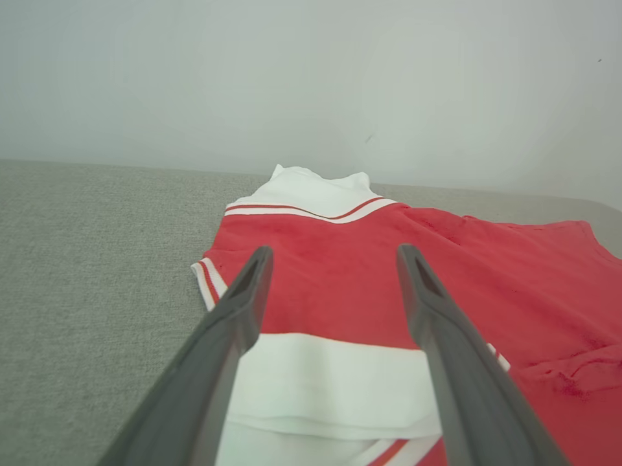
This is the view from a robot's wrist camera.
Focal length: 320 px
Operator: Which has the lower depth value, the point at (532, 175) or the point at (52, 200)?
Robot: the point at (52, 200)
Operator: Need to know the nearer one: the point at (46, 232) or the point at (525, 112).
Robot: the point at (46, 232)
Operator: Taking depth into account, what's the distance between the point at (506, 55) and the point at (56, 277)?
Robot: 600 millimetres
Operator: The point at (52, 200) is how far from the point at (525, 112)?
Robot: 661 millimetres
